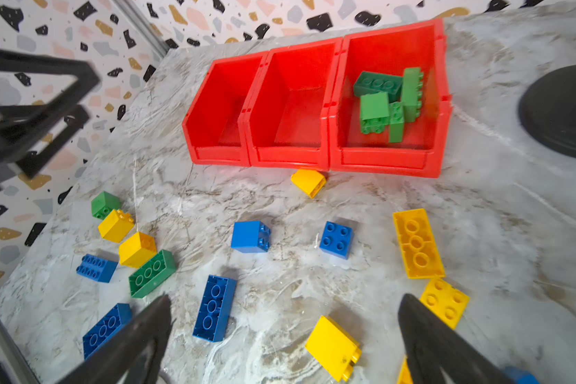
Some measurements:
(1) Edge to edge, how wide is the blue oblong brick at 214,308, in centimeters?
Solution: 4.0 centimeters
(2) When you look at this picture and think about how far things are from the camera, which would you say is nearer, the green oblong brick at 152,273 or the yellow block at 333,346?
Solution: The yellow block
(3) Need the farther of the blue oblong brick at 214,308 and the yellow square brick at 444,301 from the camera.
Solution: The blue oblong brick
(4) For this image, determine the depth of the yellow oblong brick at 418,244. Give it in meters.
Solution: 0.232 meters
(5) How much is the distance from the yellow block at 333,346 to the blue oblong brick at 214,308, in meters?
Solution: 0.154 meters
